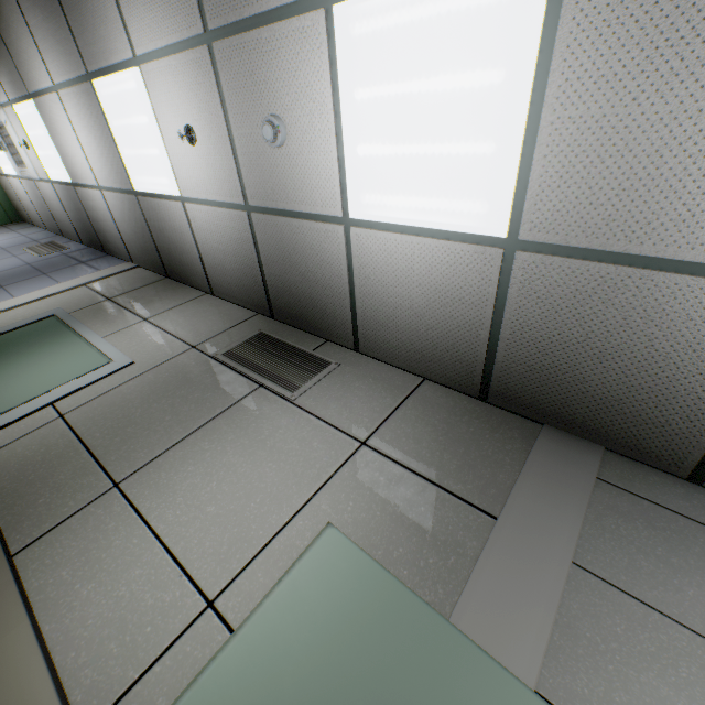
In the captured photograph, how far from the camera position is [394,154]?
5.86ft

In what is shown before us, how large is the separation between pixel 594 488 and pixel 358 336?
5.45 ft

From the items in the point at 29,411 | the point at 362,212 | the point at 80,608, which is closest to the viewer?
the point at 80,608

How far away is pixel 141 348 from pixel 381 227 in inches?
92.7

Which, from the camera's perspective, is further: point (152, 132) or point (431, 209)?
point (152, 132)

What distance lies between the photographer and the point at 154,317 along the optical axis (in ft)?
11.6

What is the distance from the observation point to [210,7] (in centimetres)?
206

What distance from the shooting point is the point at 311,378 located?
253cm

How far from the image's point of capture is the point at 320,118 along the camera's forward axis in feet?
6.42

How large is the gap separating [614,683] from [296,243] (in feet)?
8.74

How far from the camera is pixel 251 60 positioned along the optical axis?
2.05 meters

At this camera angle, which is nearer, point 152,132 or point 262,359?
point 262,359

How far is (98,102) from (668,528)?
529 centimetres

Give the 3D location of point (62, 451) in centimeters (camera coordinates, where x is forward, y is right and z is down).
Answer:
(214, -177, 60)

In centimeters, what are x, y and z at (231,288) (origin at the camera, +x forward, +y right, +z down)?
(351, -120, -64)

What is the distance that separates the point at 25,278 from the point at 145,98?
3586mm

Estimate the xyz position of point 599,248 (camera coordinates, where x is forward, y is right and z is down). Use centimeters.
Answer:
(143, 101, -42)

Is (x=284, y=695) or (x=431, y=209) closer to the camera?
(x=284, y=695)

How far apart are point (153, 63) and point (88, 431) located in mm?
2684

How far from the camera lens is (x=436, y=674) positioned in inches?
40.6

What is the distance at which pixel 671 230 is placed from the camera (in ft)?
4.17

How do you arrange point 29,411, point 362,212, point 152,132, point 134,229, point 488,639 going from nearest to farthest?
point 488,639
point 362,212
point 29,411
point 152,132
point 134,229

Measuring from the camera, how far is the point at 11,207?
8055 millimetres
